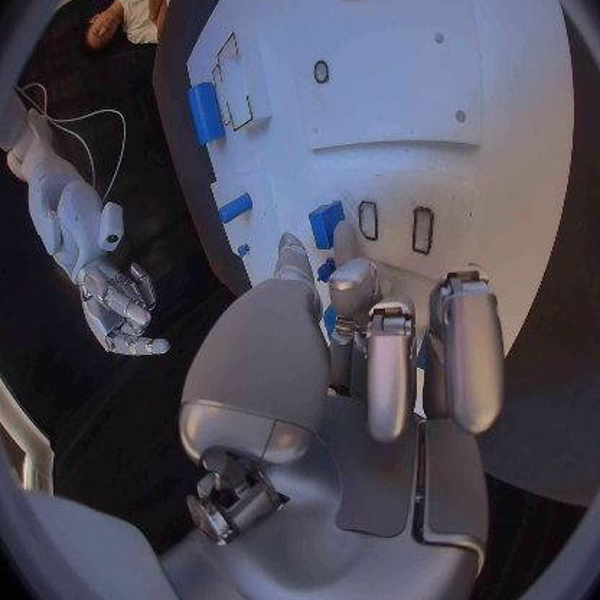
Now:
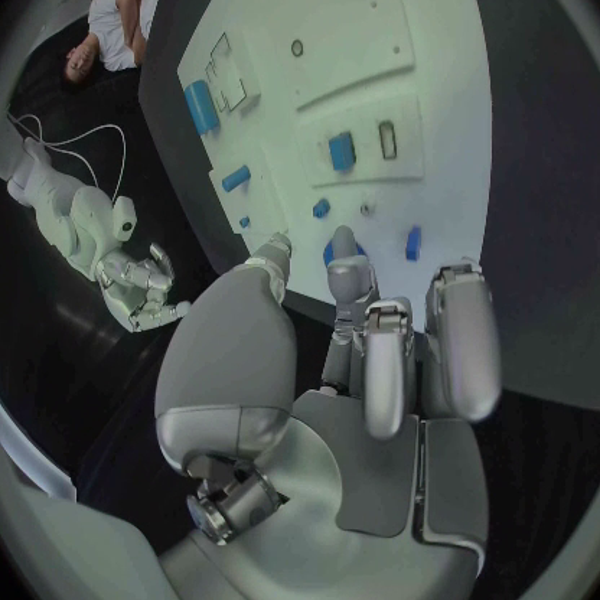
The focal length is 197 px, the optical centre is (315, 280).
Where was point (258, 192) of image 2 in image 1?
[260, 227]
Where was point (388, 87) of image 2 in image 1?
[437, 160]
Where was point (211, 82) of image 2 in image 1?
[218, 89]
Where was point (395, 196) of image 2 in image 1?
[416, 290]
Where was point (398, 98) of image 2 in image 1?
[448, 183]
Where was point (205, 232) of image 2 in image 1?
[206, 236]
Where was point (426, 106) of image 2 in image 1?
[480, 201]
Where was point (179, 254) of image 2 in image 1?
[181, 244]
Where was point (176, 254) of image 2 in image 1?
[178, 243]
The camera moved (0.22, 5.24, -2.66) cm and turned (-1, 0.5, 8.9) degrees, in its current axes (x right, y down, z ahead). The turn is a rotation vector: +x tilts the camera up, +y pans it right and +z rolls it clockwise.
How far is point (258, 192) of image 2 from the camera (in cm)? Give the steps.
In image 1: (260, 227)
Lens distortion: too large to triangulate
Depth by eye ≈ 25.2 cm
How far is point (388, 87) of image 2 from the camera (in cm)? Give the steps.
In image 1: (437, 160)
Lens distortion: too large to triangulate
Depth by eye ≈ 11.5 cm
